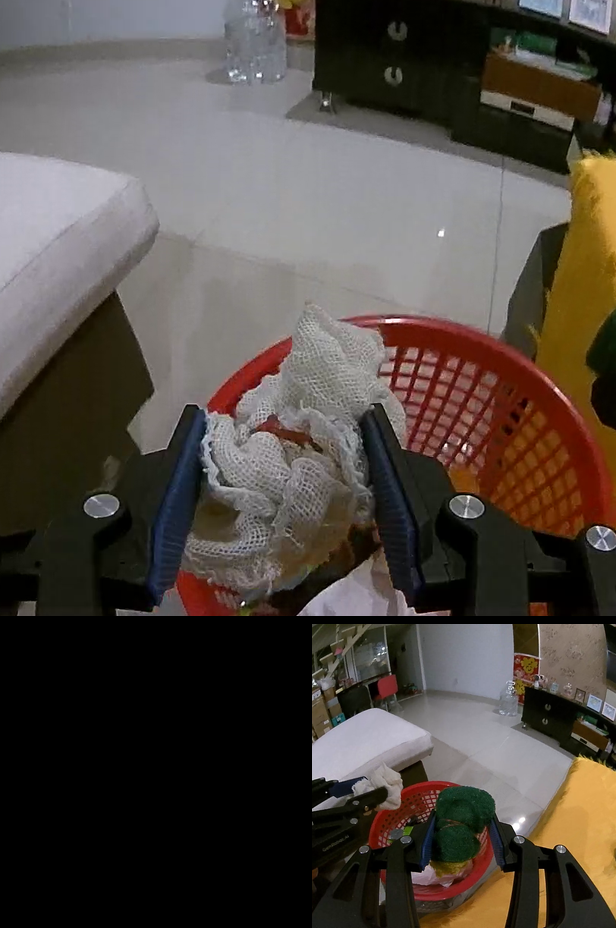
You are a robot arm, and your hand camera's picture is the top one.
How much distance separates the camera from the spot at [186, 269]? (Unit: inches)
Maybe 35 in.

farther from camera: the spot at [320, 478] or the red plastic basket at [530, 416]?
The red plastic basket at [530, 416] is farther.

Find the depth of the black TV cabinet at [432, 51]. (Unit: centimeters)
The camera is 113 cm from the black TV cabinet at [432, 51].

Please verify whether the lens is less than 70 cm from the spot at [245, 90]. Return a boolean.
false

